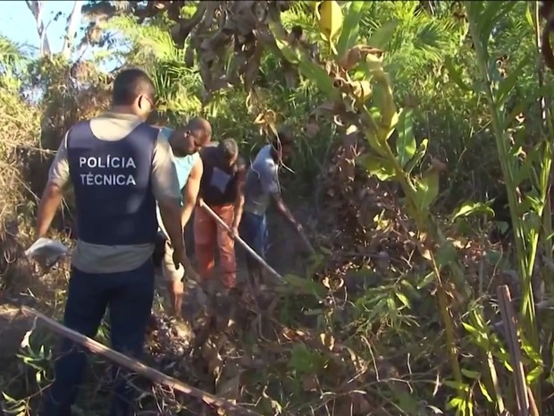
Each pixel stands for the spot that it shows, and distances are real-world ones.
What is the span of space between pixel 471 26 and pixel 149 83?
1.73 m

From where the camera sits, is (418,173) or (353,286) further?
(418,173)

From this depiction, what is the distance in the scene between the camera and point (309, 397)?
353 centimetres

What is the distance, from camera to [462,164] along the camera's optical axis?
7.06 meters

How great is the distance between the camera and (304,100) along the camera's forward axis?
320 inches

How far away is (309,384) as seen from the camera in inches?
131

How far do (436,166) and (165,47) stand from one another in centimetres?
690

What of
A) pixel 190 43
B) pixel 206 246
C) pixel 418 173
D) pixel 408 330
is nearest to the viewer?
pixel 190 43

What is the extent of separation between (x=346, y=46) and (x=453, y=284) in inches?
42.0

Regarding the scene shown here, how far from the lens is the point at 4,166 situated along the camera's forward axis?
7.00 metres

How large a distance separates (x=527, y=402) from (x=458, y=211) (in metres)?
0.69

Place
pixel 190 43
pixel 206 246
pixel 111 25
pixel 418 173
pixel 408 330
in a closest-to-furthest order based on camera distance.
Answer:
pixel 190 43 < pixel 408 330 < pixel 418 173 < pixel 206 246 < pixel 111 25

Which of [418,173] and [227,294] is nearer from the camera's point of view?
[227,294]

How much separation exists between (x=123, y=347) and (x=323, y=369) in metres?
1.09

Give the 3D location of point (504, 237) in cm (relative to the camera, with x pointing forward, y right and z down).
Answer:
(473, 122, 16)

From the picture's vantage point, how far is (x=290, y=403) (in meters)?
3.57

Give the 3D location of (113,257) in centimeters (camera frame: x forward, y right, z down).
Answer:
(396, -73, 22)

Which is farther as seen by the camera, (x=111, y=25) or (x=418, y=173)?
(x=111, y=25)

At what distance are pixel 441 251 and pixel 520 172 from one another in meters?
0.37

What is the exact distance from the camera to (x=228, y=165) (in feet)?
21.9

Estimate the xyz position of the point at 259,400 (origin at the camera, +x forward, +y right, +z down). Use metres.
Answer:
(3.49, -0.07, 0.76)

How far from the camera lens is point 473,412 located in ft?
10.5

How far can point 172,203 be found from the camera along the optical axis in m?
3.93
